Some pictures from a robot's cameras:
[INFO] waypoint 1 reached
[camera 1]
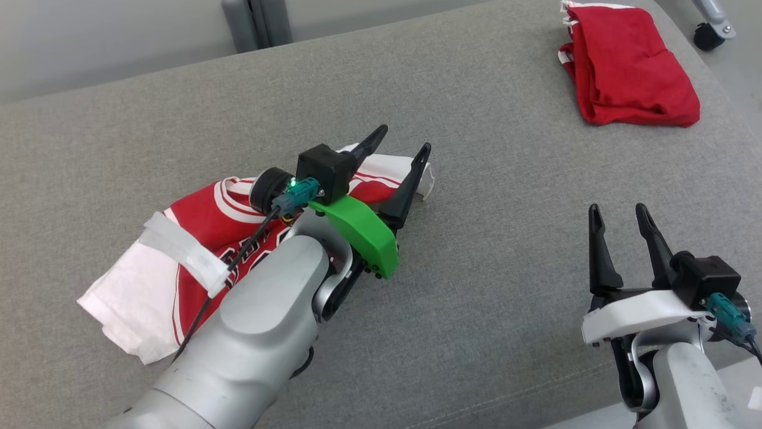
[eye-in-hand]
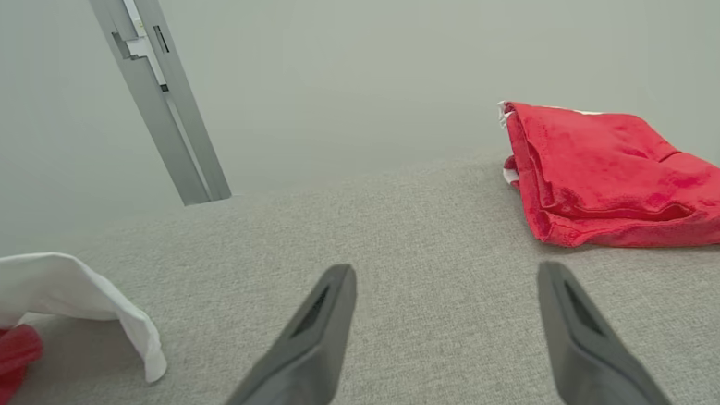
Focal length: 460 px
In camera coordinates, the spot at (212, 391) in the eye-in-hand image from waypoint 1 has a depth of 0.24 m.
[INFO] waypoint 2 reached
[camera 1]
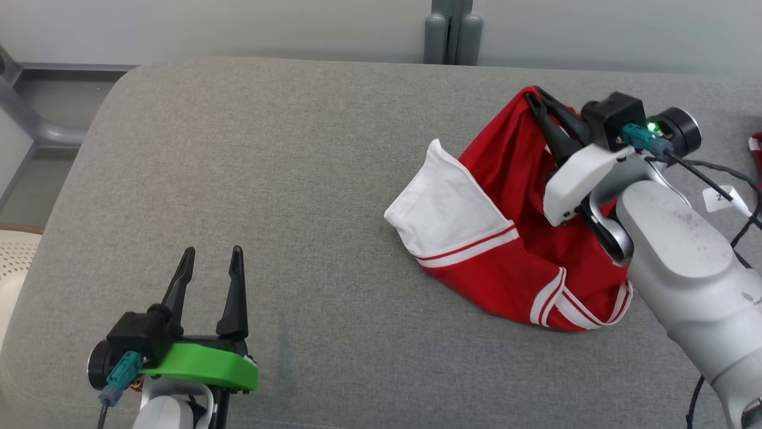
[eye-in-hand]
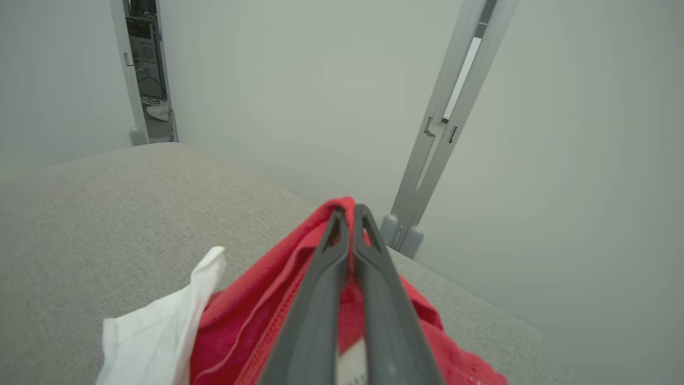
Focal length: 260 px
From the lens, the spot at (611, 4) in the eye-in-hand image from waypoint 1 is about 0.67 m away.
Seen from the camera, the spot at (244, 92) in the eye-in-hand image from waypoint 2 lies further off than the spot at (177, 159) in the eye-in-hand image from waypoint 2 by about 0.29 m.
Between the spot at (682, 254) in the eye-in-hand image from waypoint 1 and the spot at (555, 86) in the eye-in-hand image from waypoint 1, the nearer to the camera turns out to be the spot at (682, 254) in the eye-in-hand image from waypoint 1.
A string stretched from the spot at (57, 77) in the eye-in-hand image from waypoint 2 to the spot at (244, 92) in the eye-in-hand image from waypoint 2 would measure 0.47 m.
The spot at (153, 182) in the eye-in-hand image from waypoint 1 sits 0.77 m from the camera.
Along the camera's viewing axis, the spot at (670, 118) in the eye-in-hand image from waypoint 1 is 0.76 m out.
